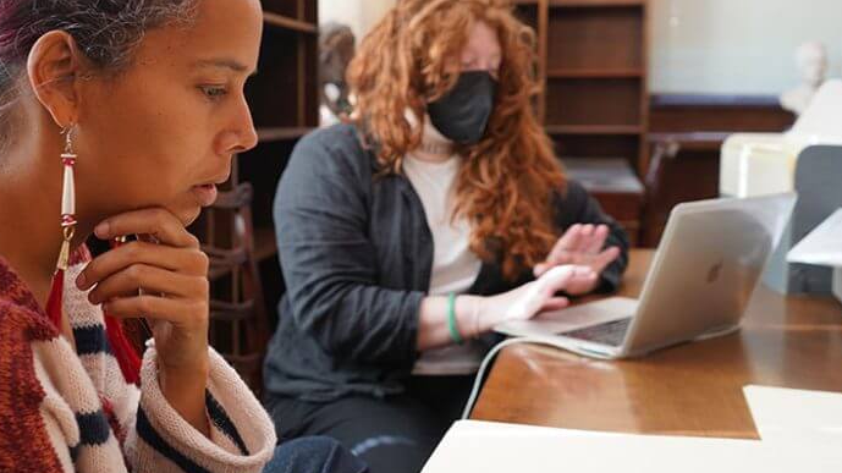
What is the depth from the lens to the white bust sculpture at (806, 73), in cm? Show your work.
Edge pixels: (819, 42), (793, 114)
Actual size parallel to the image plane ~ 40.9 cm
Size in the image = sqrt((819 - 793)**2 + (114 - 42)**2) = 77 px
Focal length ~ 990 px
Depth = focal length * actual size / size in the image = 990 * 40.9 / 77 = 525.9 cm
